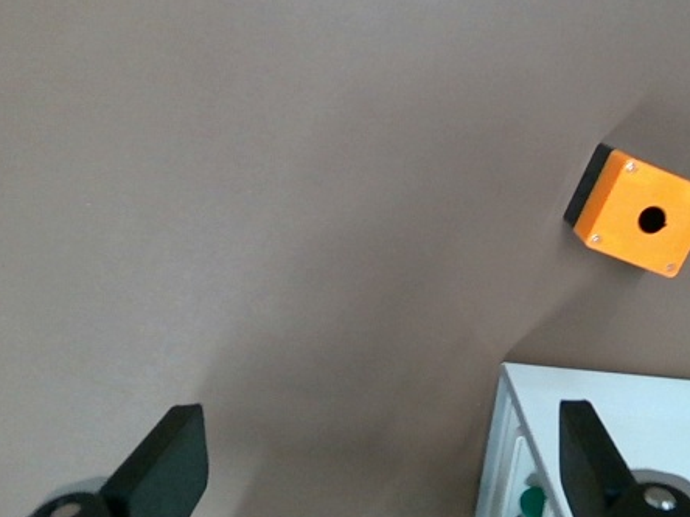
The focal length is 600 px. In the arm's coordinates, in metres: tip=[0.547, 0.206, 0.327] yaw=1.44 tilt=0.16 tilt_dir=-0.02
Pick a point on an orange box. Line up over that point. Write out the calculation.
Orange box: pixel (644, 216)
Going straight down, the gripper lands at: (395, 156)
Error right in the image ~ 0.186 m
Error up in the image ~ -0.038 m
Image right, in the arm's axes = (cos(yaw), sin(yaw)) = (cos(1.44), sin(1.44)) = (0.130, 0.991)
Image up, in the arm's axes = (-sin(yaw), cos(yaw)) = (-0.991, 0.130)
Move = error right * image right + error up * image up = 0.186 * (0.130, 0.991) + (-0.038) * (-0.991, 0.130) = (0.062, 0.179) m
Goal = tip + move = (0.547, 0.206) + (0.062, 0.179) = (0.609, 0.385) m
Distance to move = sqrt(0.062**2 + 0.179**2) = 0.189 m
Lined up before the move (within 0.02 m)? 0.189 >= 0.02, so no
